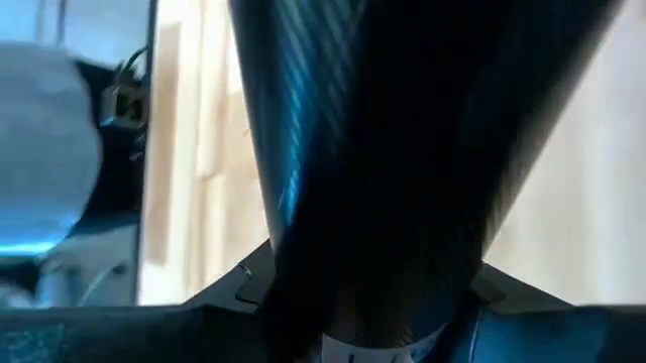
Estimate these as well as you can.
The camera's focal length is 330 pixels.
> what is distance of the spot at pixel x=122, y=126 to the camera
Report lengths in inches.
16.8
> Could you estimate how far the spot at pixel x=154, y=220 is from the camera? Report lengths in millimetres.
417
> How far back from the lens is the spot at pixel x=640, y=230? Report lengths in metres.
0.227
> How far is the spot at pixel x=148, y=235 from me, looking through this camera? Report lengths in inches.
16.5
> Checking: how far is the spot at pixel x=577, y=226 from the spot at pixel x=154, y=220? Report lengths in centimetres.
44.1
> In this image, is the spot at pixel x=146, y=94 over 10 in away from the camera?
yes
